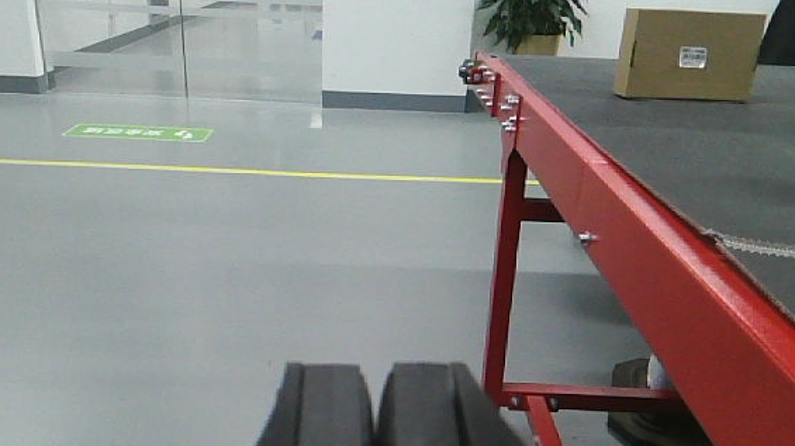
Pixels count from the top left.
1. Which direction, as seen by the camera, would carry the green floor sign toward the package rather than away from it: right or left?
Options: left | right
right
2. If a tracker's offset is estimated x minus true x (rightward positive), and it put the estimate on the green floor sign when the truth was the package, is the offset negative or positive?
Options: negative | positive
negative
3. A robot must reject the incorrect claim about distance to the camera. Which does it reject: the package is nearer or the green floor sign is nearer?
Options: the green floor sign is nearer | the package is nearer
the green floor sign is nearer
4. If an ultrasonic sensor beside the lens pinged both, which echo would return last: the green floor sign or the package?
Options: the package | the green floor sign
the green floor sign
